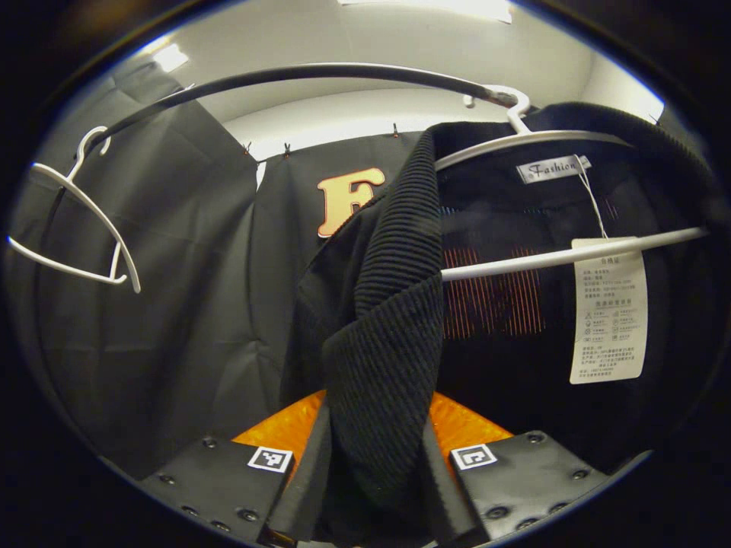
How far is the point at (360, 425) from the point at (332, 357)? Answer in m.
0.037 m
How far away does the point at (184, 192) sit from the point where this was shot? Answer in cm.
63.3 cm
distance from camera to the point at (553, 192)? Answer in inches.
4.3 in
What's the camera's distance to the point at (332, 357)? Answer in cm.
10.2 cm
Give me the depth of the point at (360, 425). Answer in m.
0.082 m
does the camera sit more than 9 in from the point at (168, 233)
yep
